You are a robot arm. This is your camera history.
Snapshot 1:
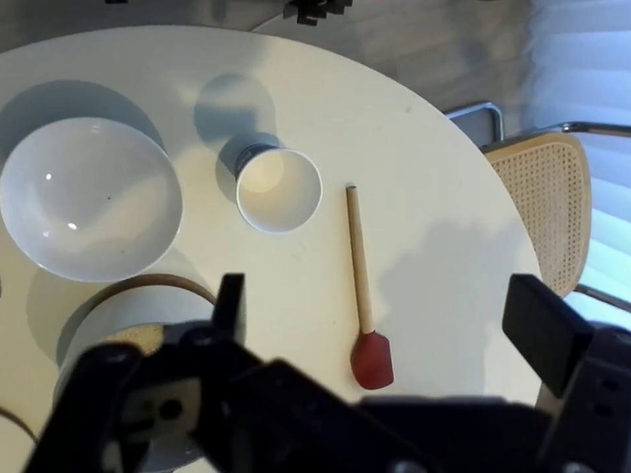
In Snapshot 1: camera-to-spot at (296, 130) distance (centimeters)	57.6
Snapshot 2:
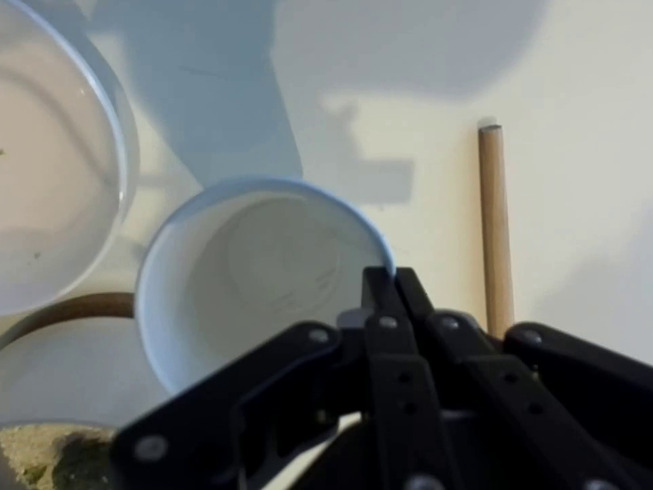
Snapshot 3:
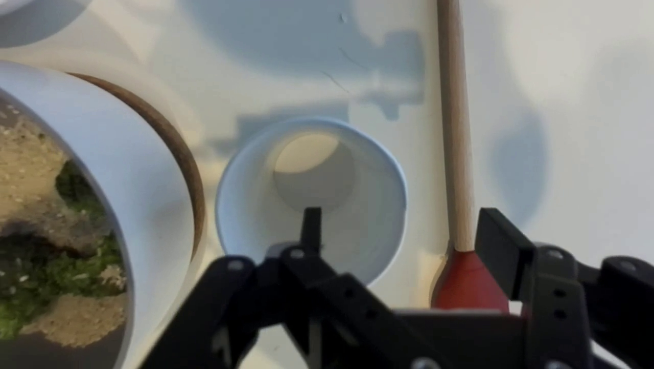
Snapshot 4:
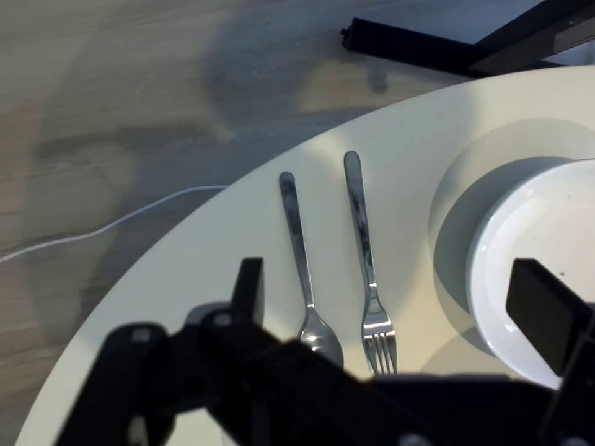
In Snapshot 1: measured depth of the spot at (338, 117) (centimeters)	58.7
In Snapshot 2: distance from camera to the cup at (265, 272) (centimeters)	26.1
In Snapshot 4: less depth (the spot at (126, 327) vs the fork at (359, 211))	spot at (126, 327)
